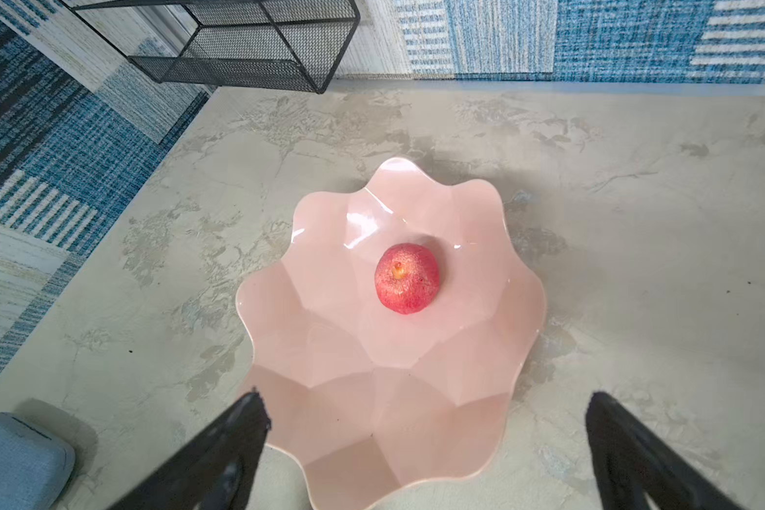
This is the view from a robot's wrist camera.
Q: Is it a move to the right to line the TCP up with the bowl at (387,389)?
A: no
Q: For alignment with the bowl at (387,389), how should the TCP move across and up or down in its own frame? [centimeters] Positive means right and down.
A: (-3.0, 14.7)
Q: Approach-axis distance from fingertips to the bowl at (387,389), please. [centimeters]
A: 12.7
